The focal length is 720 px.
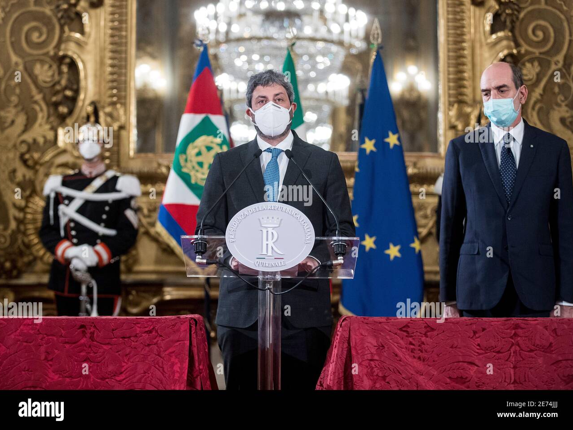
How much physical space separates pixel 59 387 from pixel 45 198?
2.68 metres

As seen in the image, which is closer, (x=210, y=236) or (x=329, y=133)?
(x=210, y=236)

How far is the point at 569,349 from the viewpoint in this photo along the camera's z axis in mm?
2084

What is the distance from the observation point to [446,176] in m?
2.79

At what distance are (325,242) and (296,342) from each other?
428mm

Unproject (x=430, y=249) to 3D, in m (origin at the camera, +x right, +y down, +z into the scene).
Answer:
(1.02, 0.25, 5.10)

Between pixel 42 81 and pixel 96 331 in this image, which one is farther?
pixel 42 81

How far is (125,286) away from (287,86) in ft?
9.37

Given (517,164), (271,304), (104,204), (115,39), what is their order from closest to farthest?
1. (271,304)
2. (517,164)
3. (104,204)
4. (115,39)

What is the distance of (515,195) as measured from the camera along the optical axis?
2.65 metres

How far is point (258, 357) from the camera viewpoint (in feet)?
6.59

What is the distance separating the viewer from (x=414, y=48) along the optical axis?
5.35 m

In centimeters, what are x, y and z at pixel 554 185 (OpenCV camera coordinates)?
(100, -11, 268)

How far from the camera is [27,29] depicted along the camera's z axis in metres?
5.18

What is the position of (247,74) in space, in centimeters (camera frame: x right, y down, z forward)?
(-28, -102, 525)

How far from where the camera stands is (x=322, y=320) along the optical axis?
2.32 metres

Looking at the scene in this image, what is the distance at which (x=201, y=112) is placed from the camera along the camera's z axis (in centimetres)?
456

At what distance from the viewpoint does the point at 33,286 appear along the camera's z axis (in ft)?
16.3

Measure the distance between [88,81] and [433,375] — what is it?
3.84 m

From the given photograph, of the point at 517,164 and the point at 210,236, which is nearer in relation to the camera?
the point at 210,236

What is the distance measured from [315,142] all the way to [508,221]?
107 inches

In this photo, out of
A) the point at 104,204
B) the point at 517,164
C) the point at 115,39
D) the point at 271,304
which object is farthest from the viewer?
the point at 115,39

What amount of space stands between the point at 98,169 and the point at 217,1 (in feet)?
5.67
